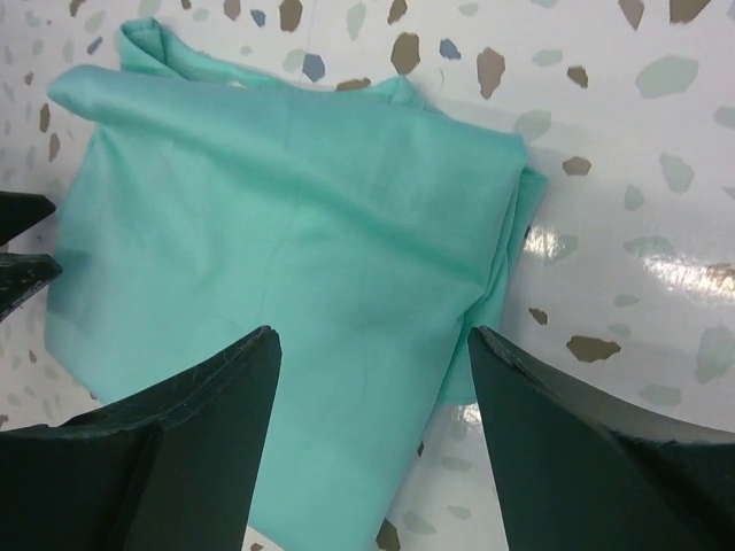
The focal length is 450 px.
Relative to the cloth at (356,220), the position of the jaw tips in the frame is lower.
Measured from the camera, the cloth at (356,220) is 19.6 cm away.
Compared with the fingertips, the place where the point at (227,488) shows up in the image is lower.
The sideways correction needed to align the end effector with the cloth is 0.7 cm left.
